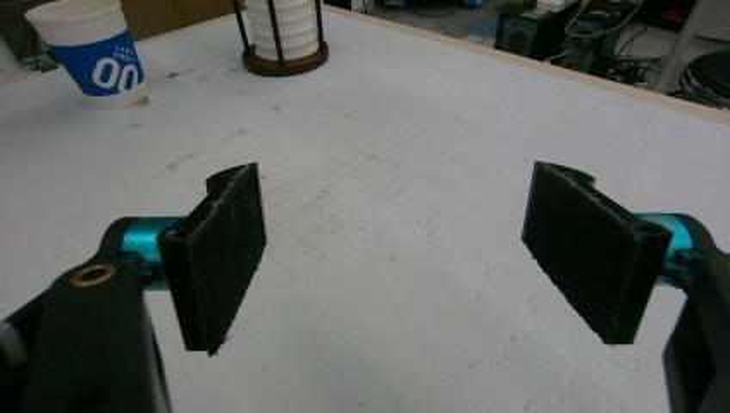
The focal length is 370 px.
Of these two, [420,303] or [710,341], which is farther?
[420,303]

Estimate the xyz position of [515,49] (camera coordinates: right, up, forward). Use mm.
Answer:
(604, 630, 1479)

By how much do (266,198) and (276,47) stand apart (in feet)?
0.719

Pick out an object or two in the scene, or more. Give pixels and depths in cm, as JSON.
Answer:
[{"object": "holder", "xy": [284, 69], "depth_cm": 42.5}, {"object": "single cup", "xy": [92, 54], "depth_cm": 35.0}]

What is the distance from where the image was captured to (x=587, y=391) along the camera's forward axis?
0.170 metres

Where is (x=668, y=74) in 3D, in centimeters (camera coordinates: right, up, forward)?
(118.8, 51.6, 144.4)

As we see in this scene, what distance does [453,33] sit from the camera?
2.372 metres

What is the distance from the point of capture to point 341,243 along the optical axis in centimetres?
24.2

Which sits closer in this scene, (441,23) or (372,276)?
(372,276)

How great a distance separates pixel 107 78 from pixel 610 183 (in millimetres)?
459

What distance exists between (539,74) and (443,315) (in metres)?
0.326

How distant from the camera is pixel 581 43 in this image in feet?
4.895

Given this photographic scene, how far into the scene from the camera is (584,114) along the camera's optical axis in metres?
0.344

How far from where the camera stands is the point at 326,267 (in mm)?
228

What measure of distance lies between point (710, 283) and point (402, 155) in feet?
0.822

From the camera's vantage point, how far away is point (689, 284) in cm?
7.2

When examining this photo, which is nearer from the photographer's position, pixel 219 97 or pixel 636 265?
pixel 636 265

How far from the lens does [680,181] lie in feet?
0.886
